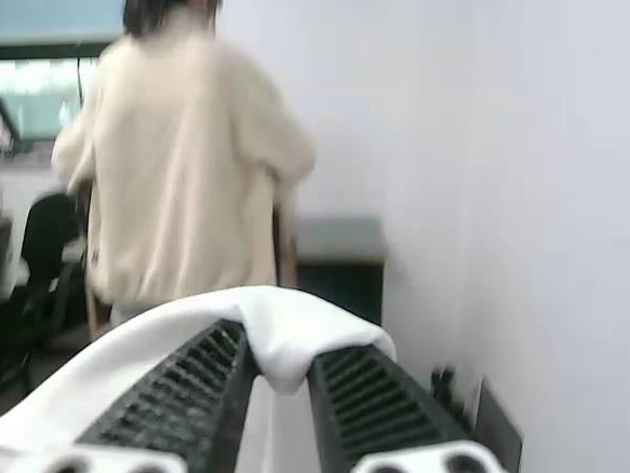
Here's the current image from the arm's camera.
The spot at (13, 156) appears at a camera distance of 2.53 metres.
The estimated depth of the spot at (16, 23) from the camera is 2.39 metres.
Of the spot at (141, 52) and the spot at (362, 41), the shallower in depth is the spot at (141, 52).
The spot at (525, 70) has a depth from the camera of 1.12 metres.
